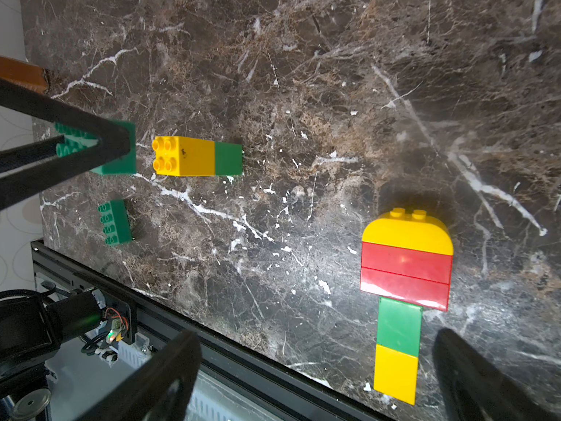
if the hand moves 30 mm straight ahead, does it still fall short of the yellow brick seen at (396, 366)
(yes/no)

Yes.

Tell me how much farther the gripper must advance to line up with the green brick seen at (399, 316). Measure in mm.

70 mm.

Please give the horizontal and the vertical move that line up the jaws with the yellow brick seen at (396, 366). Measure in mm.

Right 62 mm, then down 105 mm.

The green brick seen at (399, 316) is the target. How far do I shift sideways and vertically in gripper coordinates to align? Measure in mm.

Right 62 mm, then down 68 mm.

